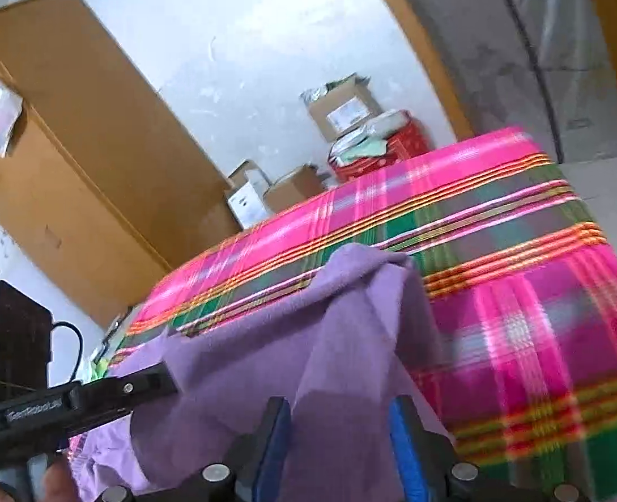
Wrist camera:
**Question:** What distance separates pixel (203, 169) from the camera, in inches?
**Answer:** 56.4

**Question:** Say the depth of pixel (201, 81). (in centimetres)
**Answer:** 125.6

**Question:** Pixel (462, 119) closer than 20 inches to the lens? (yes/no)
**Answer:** No

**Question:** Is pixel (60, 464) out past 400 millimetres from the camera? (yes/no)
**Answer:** No

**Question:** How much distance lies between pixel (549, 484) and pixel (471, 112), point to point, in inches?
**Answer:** 59.8

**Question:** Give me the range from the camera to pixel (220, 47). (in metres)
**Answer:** 1.147

